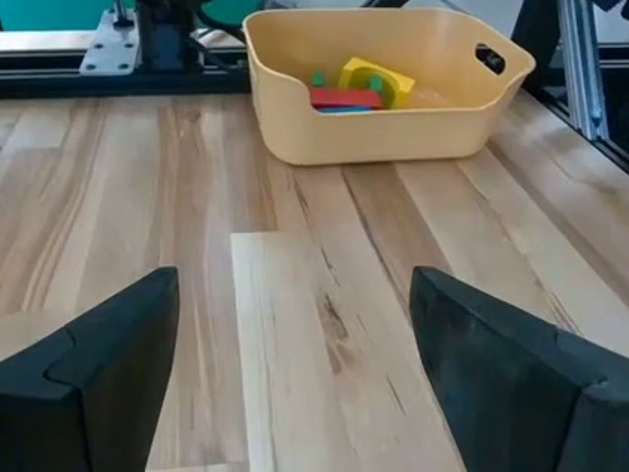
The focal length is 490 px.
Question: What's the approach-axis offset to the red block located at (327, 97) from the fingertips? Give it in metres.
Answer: Looks like 0.312 m.

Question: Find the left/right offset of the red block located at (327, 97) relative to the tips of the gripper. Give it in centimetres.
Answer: 4.9 cm right.

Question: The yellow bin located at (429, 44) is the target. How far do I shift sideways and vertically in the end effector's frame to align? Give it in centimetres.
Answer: Move 14.8 cm right and 4.5 cm up.

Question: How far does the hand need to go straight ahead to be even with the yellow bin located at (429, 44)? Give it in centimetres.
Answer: Approx. 37.1 cm.

